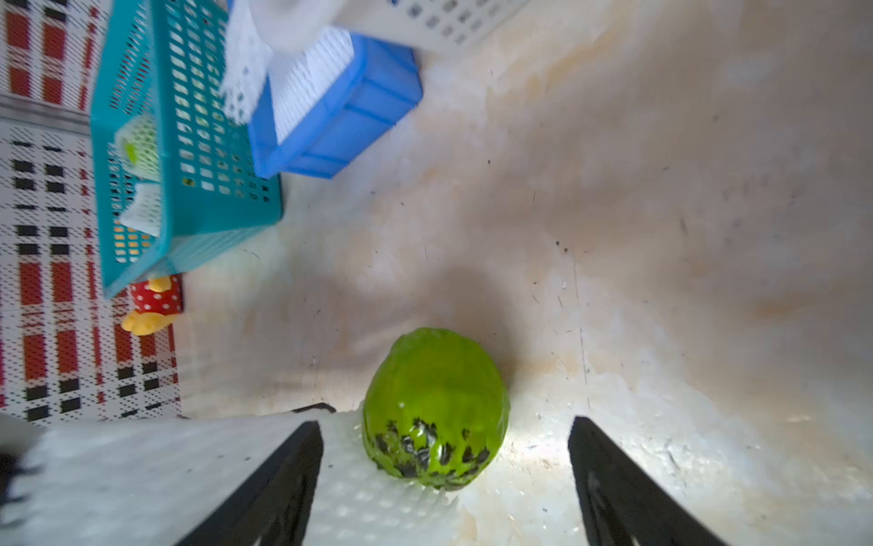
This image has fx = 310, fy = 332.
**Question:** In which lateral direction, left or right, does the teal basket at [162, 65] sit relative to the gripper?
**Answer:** Left.

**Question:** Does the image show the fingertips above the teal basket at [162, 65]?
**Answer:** No.

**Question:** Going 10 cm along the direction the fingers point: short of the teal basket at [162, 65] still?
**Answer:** Yes.

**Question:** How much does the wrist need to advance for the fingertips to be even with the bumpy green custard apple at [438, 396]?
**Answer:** 3.3 cm.

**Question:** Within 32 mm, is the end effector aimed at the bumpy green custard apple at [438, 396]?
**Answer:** Yes.

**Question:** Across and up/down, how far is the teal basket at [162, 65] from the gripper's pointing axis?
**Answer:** 21.5 cm left and 11.3 cm up.

